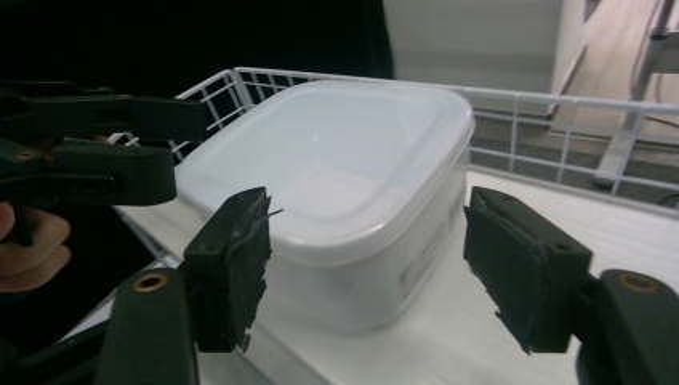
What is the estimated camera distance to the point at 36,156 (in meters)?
0.133

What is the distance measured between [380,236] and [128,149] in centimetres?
10.6

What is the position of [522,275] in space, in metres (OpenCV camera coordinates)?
(0.044, 0.020, 0.083)

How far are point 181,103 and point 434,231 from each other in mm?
160

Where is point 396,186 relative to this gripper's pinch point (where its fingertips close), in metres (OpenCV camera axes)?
(0.012, -0.008, 0.014)

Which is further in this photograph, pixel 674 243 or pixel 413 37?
pixel 413 37

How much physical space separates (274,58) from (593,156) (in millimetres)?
1275

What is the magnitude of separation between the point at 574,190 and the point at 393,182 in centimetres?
12.1

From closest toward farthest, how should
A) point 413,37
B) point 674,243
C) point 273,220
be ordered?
point 273,220, point 674,243, point 413,37

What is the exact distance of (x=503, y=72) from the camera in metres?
1.495

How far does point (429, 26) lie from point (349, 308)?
5.528ft

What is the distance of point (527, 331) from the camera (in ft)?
0.271

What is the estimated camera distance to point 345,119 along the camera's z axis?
17.2cm

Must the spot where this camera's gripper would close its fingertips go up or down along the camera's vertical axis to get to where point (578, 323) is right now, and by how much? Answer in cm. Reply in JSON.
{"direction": "down", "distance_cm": 2.2}

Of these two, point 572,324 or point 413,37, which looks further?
point 413,37

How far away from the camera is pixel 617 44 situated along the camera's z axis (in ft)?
6.187

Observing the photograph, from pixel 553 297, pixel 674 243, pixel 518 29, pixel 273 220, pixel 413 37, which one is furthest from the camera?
pixel 413 37

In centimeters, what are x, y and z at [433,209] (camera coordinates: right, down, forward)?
(3.8, 0.7, 14.0)

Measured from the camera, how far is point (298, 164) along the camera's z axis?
0.499 ft

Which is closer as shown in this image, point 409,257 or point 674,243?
point 409,257

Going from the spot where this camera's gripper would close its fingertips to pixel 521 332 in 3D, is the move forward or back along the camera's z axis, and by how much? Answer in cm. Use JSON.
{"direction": "back", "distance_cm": 2.7}

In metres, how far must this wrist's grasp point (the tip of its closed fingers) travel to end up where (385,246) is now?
0.013

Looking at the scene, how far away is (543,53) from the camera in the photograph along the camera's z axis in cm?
135.4

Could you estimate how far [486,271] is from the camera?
10.0cm

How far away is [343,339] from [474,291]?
6.2 centimetres

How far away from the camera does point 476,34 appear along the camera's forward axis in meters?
1.466

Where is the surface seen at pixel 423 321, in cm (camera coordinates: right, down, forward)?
(3.6, 5.6, 14.9)
